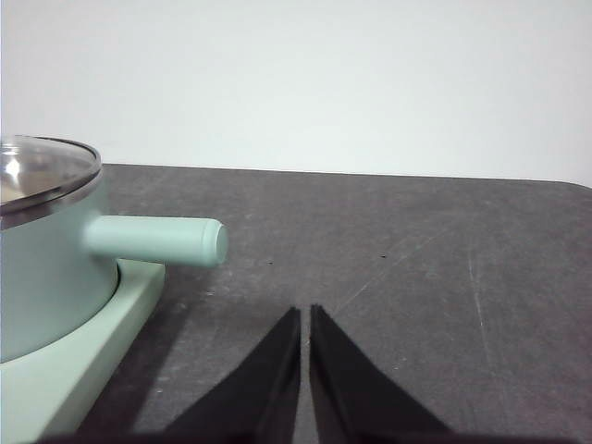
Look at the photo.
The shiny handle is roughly 2.7 cm across.
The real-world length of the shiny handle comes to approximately 8.5 cm.
